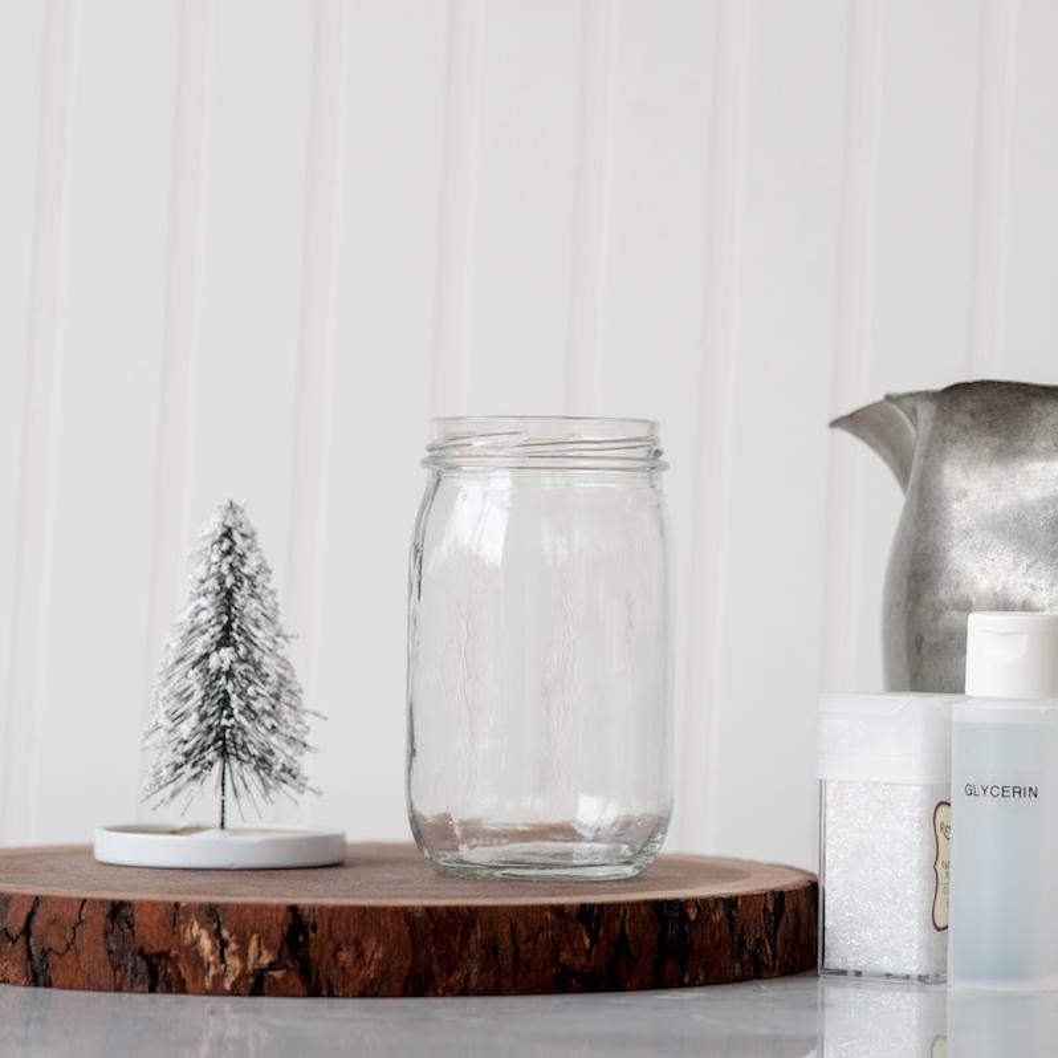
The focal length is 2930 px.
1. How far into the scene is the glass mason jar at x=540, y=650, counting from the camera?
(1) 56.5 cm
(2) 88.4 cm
2
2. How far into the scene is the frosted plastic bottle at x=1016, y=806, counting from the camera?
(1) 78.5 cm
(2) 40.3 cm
1
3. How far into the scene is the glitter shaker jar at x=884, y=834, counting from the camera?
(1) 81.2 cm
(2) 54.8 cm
1
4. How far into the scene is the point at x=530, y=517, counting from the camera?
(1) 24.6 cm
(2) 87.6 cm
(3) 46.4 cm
2
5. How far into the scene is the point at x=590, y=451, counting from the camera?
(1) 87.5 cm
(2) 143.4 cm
1
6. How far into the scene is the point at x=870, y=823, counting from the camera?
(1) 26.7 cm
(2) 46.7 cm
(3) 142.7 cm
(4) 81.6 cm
4
